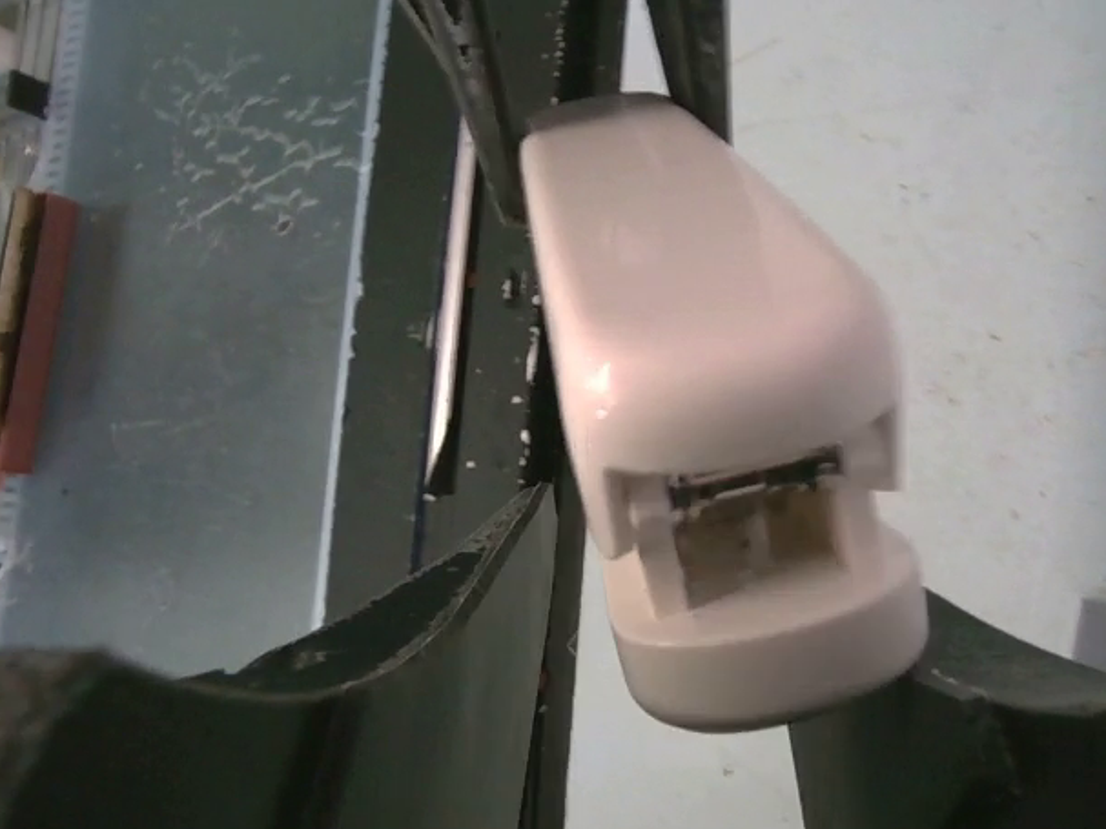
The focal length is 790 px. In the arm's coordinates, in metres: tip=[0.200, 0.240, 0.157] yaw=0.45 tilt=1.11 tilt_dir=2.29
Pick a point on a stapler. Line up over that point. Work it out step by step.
Stapler: at (722, 345)
Going straight down, the gripper lands at: (860, 523)
Gap right in the picture ≈ 0.050 m (measured in the arm's xy plane; from this camera angle, the point appears left of the landing spot)
Gap up in the picture ≈ 0.007 m
Picture right, in the arm's axes = (cos(yaw), sin(yaw)) = (cos(0.45), sin(0.45)) = (0.900, 0.435)
Picture up, in the arm's axes = (-sin(yaw), cos(yaw)) = (-0.435, 0.900)
Move = gap right · picture right + gap up · picture up = 0.050 · (0.900, 0.435) + 0.007 · (-0.435, 0.900) = (0.042, 0.028) m
Target = tip + move = (0.200, 0.240) + (0.042, 0.028) = (0.242, 0.268) m
Distance to move = √(0.042² + 0.028²) = 0.050 m
Lined up already (within 0.02 m)? 0.050 ≥ 0.02, so no
